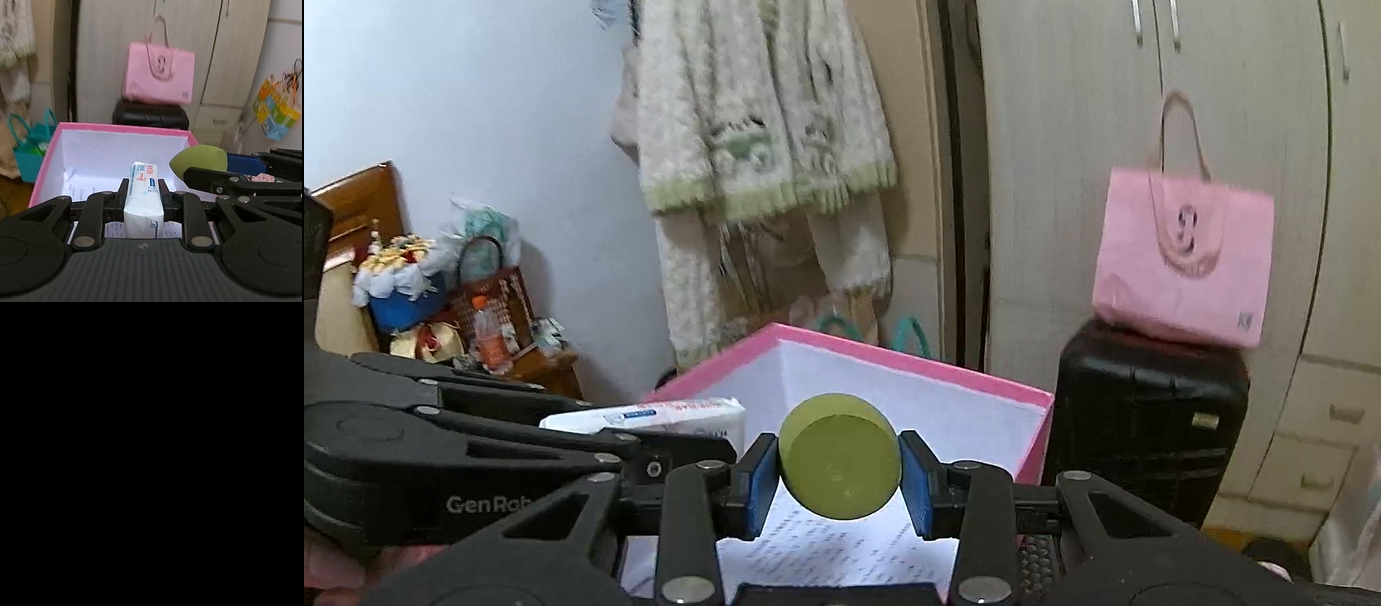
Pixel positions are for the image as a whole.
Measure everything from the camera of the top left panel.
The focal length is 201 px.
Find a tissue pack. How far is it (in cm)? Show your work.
Position in the image: (143, 199)
Opposite edges: (125, 200), (161, 200)
Apparent size = 161 - 125 = 36 px
Physical size ≈ 1.9 cm
Depth = focal length * physical size / apparent size = 201 * 1.9 / 36 = 10.6 cm
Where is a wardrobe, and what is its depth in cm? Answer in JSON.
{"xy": [179, 24], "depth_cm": 87.0}
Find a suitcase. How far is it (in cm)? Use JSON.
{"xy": [151, 114], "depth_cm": 89.9}
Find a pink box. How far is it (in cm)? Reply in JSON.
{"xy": [46, 156], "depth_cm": 21.8}
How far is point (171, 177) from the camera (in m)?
0.356
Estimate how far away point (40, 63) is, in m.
0.965
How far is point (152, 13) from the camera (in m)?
0.824
